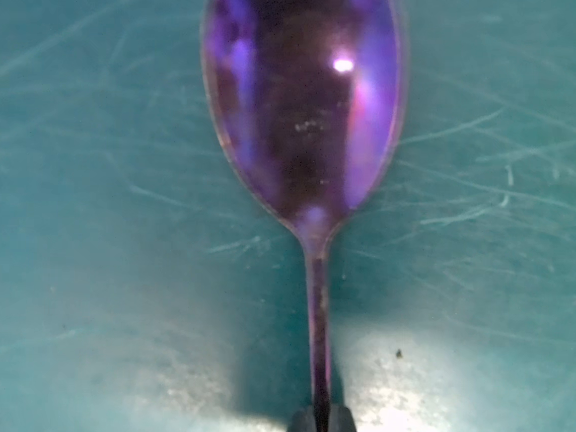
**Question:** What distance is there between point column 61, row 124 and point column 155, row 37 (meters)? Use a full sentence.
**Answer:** The Euclidean distance from point column 61, row 124 to point column 155, row 37 measures 0.030 meters.

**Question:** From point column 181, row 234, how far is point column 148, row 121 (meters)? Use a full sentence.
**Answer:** Point column 148, row 121 lies at a distance from point column 181, row 234 of about 0.026 meters.

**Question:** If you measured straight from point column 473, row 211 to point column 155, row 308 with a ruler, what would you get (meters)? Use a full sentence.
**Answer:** A straight line from point column 473, row 211 to point column 155, row 308 would be 0.086 meters long.

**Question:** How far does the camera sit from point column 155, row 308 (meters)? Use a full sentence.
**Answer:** The camera's distance to point column 155, row 308 comes out to 0.093 meters.

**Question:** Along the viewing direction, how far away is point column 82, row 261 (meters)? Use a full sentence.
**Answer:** The range from the camera to point column 82, row 261 is 0.092 meters.

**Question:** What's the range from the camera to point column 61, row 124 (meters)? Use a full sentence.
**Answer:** The photo places point column 61, row 124 at a depth of 0.086 meters.

